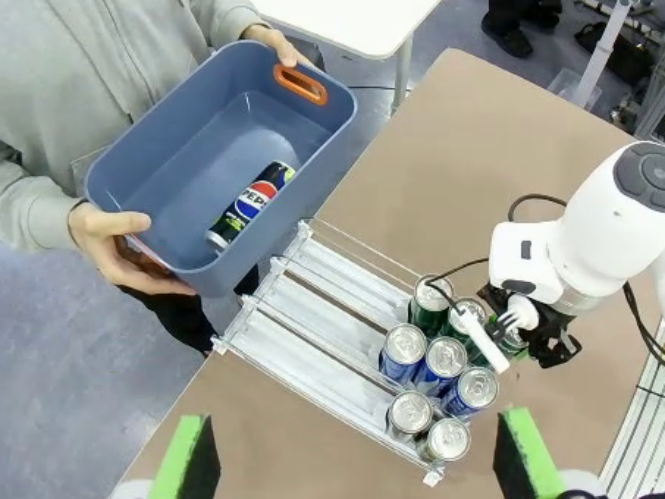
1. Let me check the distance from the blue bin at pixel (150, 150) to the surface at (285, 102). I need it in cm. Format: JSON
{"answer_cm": 18.5}
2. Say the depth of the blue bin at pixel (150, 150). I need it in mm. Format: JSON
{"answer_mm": 602}
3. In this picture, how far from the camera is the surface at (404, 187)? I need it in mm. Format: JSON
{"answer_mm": 894}
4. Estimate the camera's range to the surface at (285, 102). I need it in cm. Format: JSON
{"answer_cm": 66.8}
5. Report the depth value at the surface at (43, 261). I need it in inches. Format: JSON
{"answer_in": 72.6}
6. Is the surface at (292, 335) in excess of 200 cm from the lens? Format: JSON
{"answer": false}
